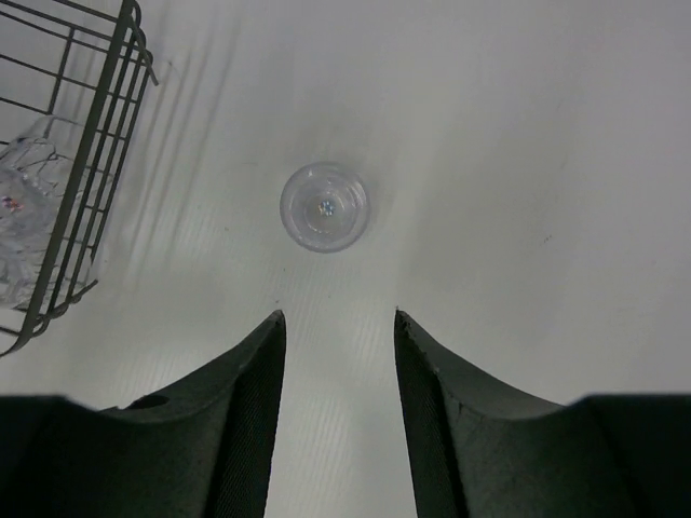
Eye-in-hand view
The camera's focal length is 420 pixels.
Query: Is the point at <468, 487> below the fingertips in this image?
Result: yes
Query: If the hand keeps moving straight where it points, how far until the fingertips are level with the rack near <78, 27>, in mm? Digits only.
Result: 283
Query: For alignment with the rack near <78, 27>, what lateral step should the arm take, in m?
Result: 0.211 left
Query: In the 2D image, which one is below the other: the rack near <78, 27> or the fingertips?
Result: the fingertips
